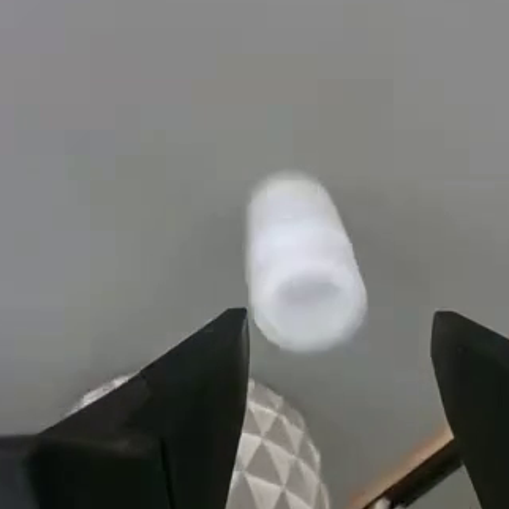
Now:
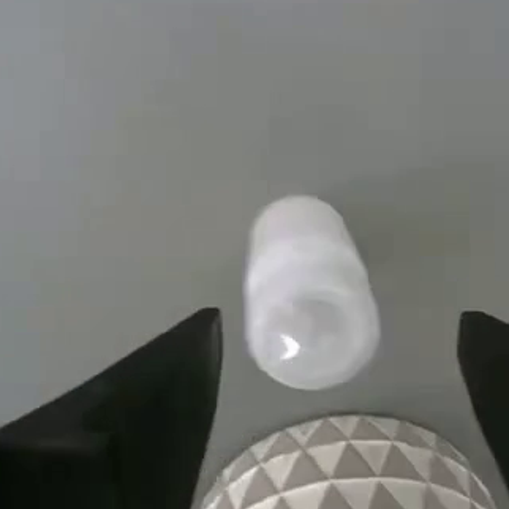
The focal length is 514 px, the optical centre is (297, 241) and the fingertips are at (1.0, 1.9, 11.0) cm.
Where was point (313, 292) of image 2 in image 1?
[320, 276]
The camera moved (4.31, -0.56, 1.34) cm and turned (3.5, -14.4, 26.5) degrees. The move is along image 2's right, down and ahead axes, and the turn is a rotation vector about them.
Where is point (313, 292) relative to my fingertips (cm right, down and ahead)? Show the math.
Match in image 1: (320, 276)
Lens distortion: small
Without the rotation = (320, 276) rotated by (-3.5, 14.4, -26.5) degrees = (471, 264)
Parallax in x = 471 - 313 = 158 px
Pixels from centre = 471 - 297 = 174 px
Depth = (focal length * move right - pixels from centre * move ahead) / parallax = (514 * 4.31 - 174 * 1.34) / 158 = (2215.34 - 233.16) / 158 = 1982.18 / 158 = 12.5 cm
Right of the camera = (x - centre x) * depth / focal length = (313 - 297) * 12.5 / 514 = 0.4 cm
Down from the camera = (y - centre y) * depth / focal length = (292 - 241) * 12.5 / 514 = 1.2 cm
From the fingertips = (right, down, depth) - fingertips = (0.4, 1.2, 12.5) - (1.0, 1.9, 11.0) = (-0.6, -0.7, 1.5) cm
Is that point where the fingertips would close? no
